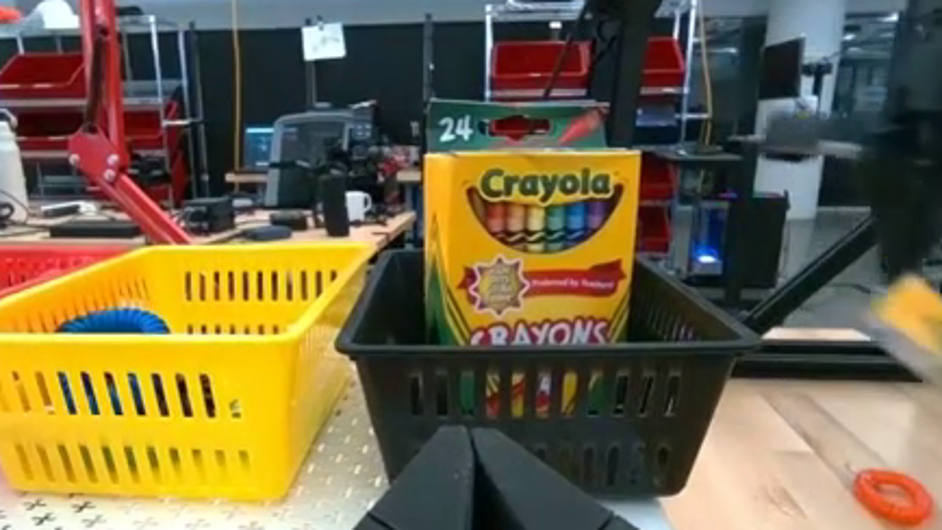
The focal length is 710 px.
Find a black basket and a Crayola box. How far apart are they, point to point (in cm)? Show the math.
Black basket: pixel (621, 435), depth ≈ 19.9 cm
Crayola box: pixel (528, 209), depth ≈ 24.0 cm
Gap in the image plane ≈ 7.4 cm
Depth gap = 24.0 - 19.9 = 4.1 cm
Distance = sqrt(gap in the image plane^2 + depth gap^2) = sqrt(7.4^2 + 4.1^2) = 8.5 cm
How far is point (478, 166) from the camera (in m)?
0.23
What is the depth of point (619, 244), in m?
0.25
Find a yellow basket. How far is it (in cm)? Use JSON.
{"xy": [181, 413], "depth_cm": 20.0}
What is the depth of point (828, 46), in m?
4.04
